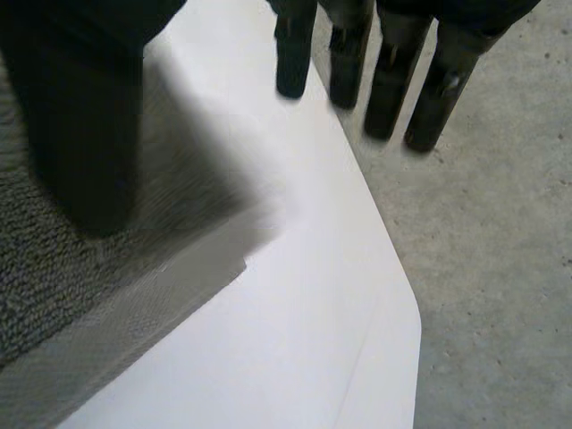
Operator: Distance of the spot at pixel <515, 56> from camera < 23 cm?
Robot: No
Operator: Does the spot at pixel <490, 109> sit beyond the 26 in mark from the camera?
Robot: No
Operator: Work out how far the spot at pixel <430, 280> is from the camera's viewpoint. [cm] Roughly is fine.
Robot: That's 56 cm.
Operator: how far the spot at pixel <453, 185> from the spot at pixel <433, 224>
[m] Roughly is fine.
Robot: I'd say 0.07 m.
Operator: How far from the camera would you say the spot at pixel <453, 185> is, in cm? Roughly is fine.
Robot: Depth: 50 cm.
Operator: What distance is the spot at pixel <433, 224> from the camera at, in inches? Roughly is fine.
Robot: Close to 21 in.
